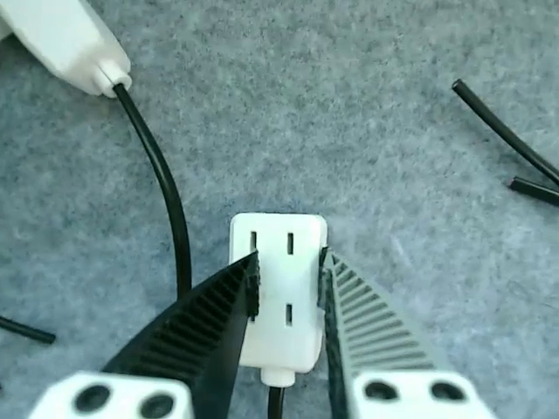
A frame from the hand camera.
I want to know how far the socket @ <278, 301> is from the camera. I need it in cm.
The depth is 12cm.

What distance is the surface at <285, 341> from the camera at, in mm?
About 119mm from the camera.

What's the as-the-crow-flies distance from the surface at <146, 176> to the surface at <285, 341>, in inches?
approx 3in

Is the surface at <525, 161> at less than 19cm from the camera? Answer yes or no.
Yes.

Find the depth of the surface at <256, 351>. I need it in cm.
Looks like 12cm.

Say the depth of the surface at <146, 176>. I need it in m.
The camera is 0.13m from the surface at <146, 176>.

